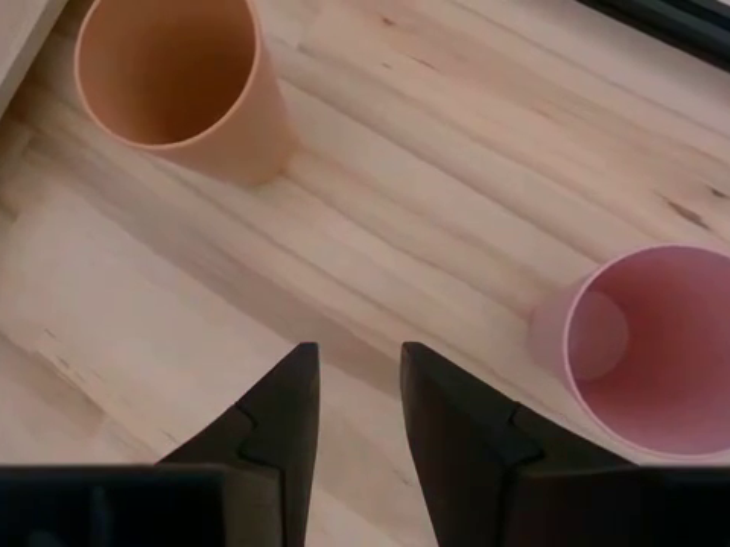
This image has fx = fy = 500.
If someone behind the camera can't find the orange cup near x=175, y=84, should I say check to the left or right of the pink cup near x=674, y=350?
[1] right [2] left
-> 2
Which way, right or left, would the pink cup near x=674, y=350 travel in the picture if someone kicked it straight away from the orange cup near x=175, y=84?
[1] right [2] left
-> 1
